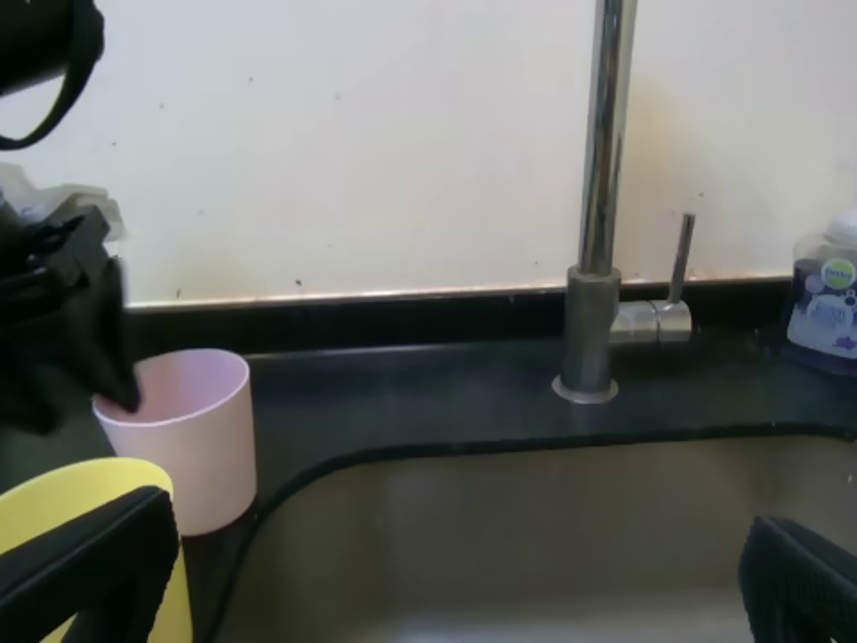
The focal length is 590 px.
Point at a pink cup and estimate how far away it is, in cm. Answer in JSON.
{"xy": [188, 431], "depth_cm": 28.2}
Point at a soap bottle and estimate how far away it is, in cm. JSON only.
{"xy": [856, 268], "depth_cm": 42.3}
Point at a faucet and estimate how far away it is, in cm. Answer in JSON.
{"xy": [606, 322], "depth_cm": 39.9}
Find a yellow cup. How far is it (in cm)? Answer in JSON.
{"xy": [38, 506], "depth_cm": 24.0}
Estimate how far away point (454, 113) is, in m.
0.444
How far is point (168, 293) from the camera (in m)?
0.484
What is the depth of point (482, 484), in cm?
39.1
